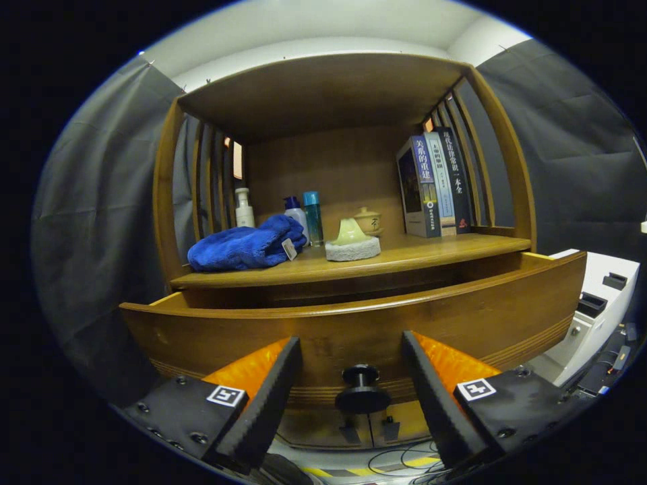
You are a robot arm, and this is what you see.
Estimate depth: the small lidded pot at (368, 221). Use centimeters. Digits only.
52.3

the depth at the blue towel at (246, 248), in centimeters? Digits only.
30.4

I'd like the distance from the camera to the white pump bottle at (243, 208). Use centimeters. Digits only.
54.6

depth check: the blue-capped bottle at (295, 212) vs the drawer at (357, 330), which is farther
blue-capped bottle

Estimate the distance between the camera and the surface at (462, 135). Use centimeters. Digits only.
35.6

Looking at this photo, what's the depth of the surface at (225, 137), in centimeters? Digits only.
50.7

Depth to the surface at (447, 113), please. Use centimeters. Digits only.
38.4

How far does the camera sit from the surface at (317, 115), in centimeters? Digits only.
50.5

